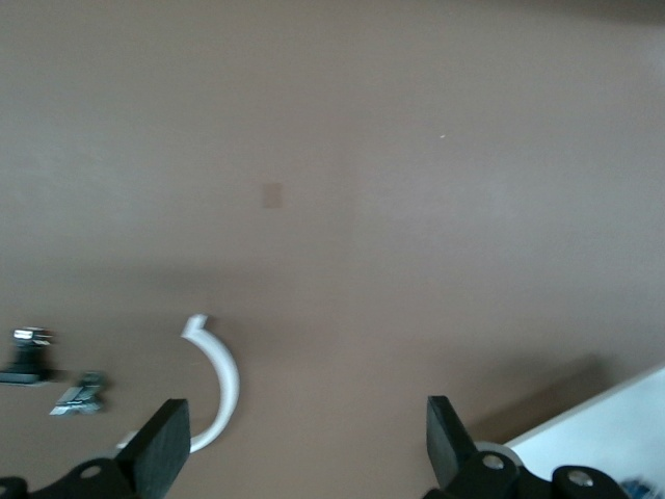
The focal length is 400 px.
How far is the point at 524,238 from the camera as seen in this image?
19.25 inches

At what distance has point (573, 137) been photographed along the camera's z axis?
1.579ft

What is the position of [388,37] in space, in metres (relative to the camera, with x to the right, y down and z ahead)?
(0.061, -0.253, 0.468)

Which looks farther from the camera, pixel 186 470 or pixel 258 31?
pixel 186 470

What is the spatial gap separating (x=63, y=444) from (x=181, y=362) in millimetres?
179

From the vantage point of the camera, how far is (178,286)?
0.48 metres

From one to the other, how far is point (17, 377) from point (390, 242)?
0.46m

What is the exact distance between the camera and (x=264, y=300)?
487mm

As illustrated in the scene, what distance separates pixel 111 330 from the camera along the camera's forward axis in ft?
1.59

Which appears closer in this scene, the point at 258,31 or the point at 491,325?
the point at 258,31

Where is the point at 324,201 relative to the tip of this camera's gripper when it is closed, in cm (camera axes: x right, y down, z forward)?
(-0.3, -12.5, 31.6)

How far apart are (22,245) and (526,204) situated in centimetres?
60.6

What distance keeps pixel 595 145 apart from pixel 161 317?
565 mm

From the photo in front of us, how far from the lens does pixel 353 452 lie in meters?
0.50

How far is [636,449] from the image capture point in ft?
1.57

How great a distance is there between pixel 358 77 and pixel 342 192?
13.6 centimetres

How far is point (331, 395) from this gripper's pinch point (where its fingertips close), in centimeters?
35.1

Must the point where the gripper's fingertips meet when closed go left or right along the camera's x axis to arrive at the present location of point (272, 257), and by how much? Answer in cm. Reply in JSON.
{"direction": "left", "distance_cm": 6.5}

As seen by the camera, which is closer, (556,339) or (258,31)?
(258,31)

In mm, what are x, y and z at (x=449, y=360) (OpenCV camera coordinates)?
(141, 131, 498)

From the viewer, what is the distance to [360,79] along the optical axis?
0.47 metres

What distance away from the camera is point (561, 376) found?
0.50 m

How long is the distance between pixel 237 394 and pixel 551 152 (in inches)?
18.98

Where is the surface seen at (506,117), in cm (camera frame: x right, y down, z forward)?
(20.4, -16.2, 47.8)

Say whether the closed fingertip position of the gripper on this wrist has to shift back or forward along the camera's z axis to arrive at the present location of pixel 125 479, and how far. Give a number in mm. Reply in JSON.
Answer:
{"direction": "back", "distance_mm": 62}
